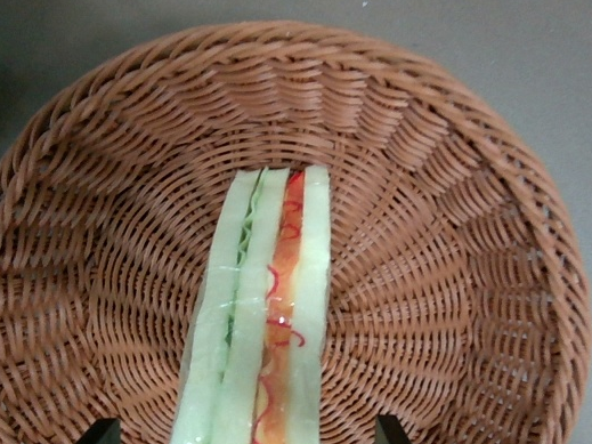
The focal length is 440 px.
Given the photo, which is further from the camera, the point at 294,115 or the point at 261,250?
the point at 294,115

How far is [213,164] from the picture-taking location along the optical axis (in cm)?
23.6

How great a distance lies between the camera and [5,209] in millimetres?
200

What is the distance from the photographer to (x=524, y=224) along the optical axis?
0.19 meters

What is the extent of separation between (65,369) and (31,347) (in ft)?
0.07

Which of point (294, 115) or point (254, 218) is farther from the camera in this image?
point (294, 115)

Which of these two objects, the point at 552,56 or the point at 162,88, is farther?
the point at 552,56

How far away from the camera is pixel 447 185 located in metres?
0.22

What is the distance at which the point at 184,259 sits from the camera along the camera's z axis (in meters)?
0.24

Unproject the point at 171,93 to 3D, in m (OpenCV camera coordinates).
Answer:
(-0.055, -0.057, 0.201)

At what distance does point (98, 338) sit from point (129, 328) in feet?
0.06

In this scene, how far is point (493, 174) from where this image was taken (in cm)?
19.0

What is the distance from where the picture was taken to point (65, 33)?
0.804ft

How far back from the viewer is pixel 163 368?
0.25 m

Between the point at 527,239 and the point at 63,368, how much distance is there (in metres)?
0.24

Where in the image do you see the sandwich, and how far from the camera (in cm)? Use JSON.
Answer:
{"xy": [267, 309], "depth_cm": 17.2}

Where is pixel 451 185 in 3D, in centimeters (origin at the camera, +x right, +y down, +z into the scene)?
(7.7, -1.8, 21.7)

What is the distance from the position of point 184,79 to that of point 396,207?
0.12m

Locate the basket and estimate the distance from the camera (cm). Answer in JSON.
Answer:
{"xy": [456, 253], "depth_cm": 23.2}
